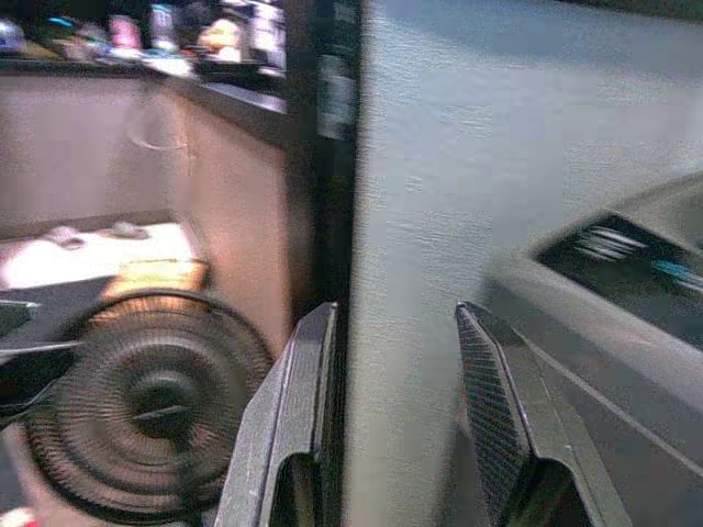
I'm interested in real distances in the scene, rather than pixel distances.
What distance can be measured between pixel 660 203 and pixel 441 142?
0.670ft

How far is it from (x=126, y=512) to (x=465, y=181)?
1.920 ft

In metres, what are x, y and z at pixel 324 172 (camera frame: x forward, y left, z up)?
(0.419, 0.026, 0.081)

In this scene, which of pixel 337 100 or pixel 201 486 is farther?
pixel 201 486

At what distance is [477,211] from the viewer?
43.2 cm

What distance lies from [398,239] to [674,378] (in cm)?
23.3

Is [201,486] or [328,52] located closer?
[328,52]

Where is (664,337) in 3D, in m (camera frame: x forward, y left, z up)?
(0.266, -0.187, -0.047)

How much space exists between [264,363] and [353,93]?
0.370 metres

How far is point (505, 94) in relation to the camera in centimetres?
39.0

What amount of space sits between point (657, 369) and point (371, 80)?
0.279m

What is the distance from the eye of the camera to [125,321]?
546mm

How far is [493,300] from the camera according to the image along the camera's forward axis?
1.302 feet

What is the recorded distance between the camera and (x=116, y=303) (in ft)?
1.758

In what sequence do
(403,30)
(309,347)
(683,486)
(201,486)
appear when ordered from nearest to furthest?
(309,347)
(683,486)
(403,30)
(201,486)

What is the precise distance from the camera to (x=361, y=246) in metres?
0.420

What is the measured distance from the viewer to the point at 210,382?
1.906 feet

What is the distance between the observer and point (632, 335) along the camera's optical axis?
0.274m

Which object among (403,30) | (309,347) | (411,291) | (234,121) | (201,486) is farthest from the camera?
(234,121)

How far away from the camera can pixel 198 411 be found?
0.582m

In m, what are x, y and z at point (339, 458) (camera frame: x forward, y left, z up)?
(0.534, 0.014, -0.239)

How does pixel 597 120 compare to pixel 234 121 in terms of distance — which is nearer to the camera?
pixel 597 120

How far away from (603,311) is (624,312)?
1.2cm
